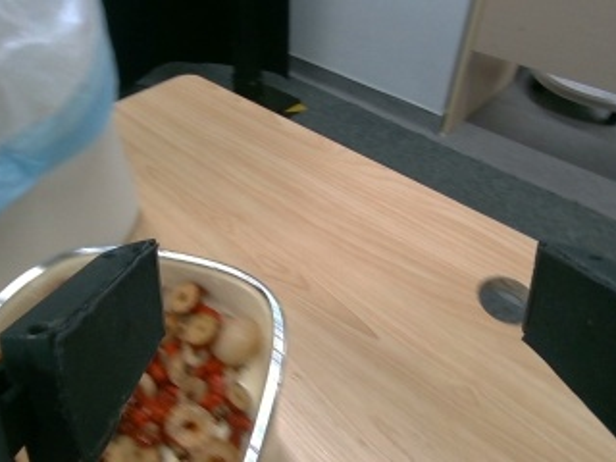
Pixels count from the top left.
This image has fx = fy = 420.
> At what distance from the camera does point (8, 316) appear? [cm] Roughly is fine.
Point (8, 316) sits about 20 cm away.
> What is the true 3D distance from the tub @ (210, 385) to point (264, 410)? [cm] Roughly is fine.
I get 4 cm.
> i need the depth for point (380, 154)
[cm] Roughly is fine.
The camera is 151 cm from point (380, 154).
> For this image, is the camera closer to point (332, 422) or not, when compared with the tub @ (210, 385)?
No.
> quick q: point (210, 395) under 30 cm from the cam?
Yes.
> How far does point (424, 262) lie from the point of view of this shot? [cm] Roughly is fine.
Approximately 38 cm.
